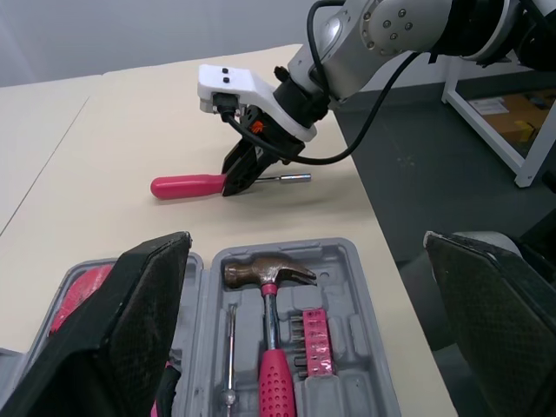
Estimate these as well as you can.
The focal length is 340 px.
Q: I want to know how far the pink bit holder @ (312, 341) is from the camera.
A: roughly 23 centimeters
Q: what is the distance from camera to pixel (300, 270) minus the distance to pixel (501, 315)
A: roughly 20 centimeters
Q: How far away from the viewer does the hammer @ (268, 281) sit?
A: roughly 26 centimeters
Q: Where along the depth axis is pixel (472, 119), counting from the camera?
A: roughly 152 centimeters
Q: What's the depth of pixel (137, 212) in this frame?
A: roughly 36 centimeters
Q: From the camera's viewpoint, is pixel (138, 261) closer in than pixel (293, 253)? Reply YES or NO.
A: YES
